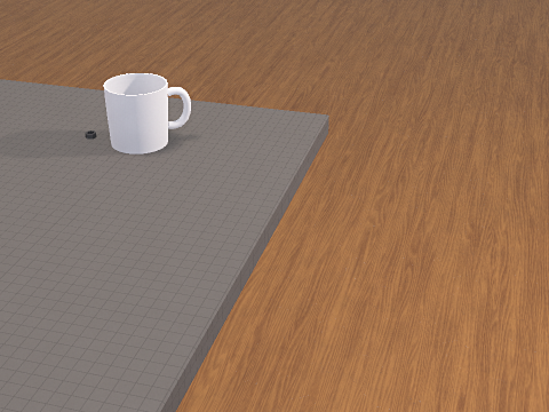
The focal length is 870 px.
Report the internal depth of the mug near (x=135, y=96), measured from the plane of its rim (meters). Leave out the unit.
0.074
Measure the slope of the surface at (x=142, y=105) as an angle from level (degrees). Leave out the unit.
89
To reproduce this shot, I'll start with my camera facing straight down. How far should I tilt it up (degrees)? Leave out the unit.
61
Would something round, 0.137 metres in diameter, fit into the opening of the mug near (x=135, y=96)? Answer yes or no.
no
